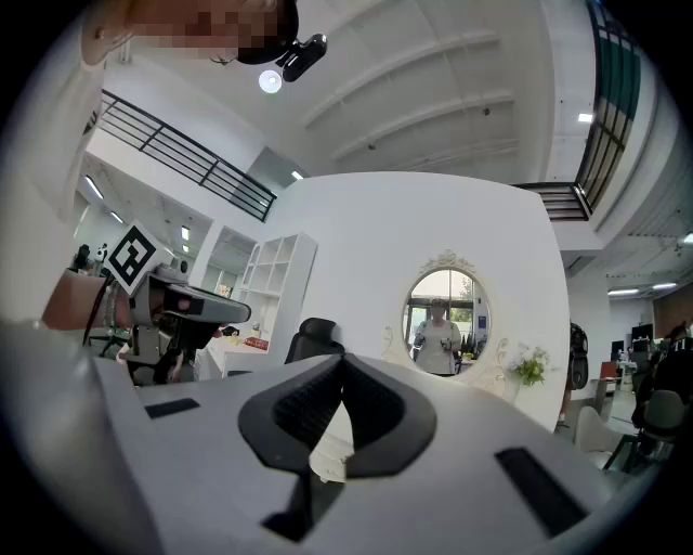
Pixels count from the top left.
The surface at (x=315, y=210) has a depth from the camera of 2114 mm.
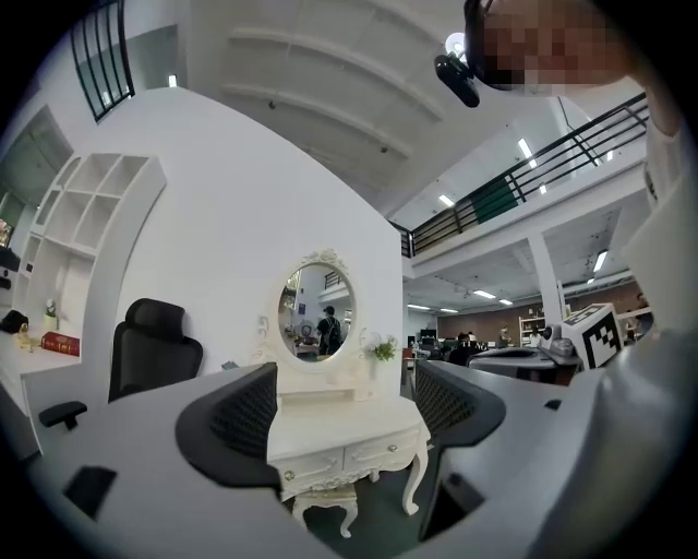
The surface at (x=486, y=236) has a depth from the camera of 2139 mm.
